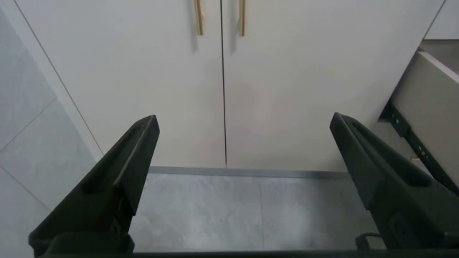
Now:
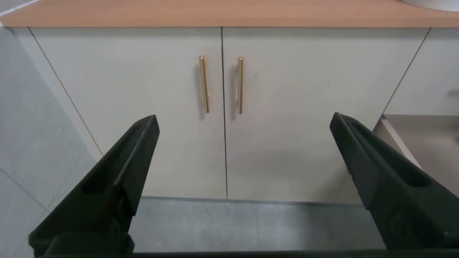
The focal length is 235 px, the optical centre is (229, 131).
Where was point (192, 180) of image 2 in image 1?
[184, 138]
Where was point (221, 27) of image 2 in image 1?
out of view
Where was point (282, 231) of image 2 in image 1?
[289, 206]
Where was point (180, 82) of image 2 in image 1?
out of view
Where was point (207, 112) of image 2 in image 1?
[200, 34]
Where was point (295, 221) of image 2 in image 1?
[304, 195]
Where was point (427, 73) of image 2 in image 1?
out of view
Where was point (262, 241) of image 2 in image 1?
[266, 217]
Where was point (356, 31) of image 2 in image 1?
out of view
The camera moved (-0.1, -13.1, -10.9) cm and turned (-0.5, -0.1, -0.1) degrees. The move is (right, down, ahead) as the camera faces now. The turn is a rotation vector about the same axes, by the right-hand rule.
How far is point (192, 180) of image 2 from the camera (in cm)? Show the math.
Same point in image 1: (184, 138)
Lens distortion: small
Without the rotation = (184, 138) rotated by (0.5, 0.1, 0.1) degrees = (184, 136)
Shift in y = 136 - 180 = -44 px
Pixels from centre = 136 - 131 = 5 px
Depth = (focal length · move down - pixels from centre · move ahead) / shift = (235 · (-13.1) - 5 · (-10.9)) / (-44) = (-3078.5 - (-54.5)) / (-44) = -3024 / (-44) = 68.7 cm
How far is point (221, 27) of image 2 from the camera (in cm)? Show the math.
Same point in image 1: out of view, so can't triangulate
Depth by eye ≈ 39.5 cm
